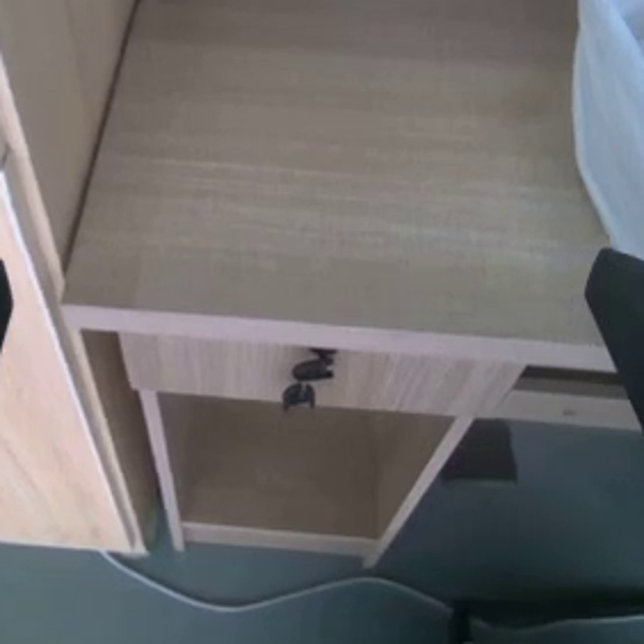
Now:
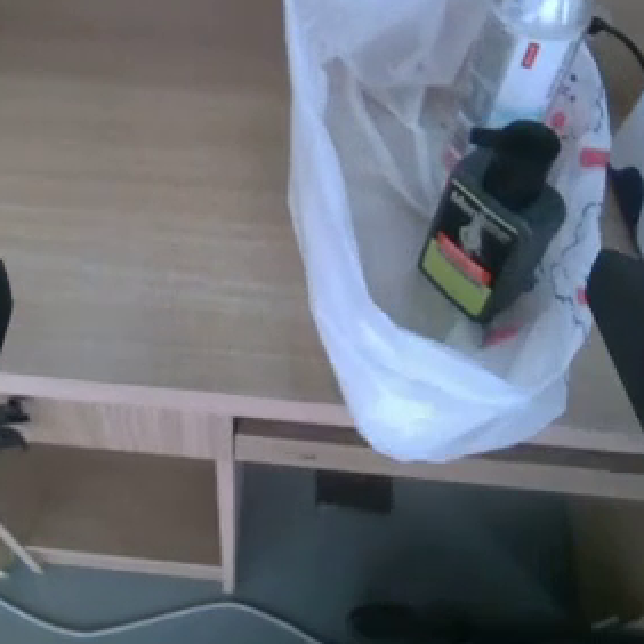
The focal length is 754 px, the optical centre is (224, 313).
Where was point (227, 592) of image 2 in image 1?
[368, 567]
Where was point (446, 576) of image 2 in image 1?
[579, 548]
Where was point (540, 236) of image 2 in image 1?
out of view
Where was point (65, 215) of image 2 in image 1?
[355, 179]
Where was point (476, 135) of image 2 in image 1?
out of view
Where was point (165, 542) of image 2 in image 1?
[319, 516]
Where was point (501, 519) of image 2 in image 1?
[626, 493]
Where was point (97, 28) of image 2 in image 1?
[332, 4]
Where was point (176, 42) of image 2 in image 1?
[413, 17]
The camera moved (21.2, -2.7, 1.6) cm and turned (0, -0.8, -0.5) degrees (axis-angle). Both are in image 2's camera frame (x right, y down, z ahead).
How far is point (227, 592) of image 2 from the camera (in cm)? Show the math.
Same point in image 1: (368, 567)
Lens distortion: small
Corrected for the turn = (368, 567) rotated by (0, 0.8, 0.5) degrees = (377, 569)
Shift in x = 377 - 227 = 150 px
Pixels from centre = 377 - 224 = 153 px
Depth = (focal length · move right - pixels from centre · move ahead) / shift = (754 · 21.2 - 153 · 1.6) / 150 = (15984.8 - 244.8) / 150 = 15740 / 150 = 104.9 cm
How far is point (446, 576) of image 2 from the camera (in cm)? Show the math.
Same point in image 1: (579, 548)
Lens distortion: small
Corrected for the turn = (579, 548) rotated by (0, 0.8, 0.5) degrees = (590, 553)
Shift in x = 590 - 446 = 144 px
Pixels from centre = 590 - 224 = 366 px
Depth = (focal length · move right - pixels from centre · move ahead) / shift = (754 · 21.2 - 366 · 1.6) / 144 = (15984.8 - 585.6) / 144 = 15399.2 / 144 = 106.9 cm
